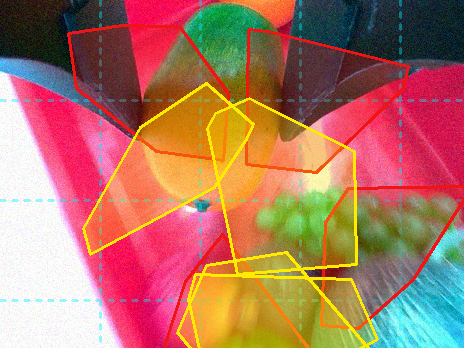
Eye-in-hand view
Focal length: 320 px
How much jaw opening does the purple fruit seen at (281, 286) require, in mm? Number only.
51
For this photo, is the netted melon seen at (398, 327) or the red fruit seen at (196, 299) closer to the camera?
netted melon
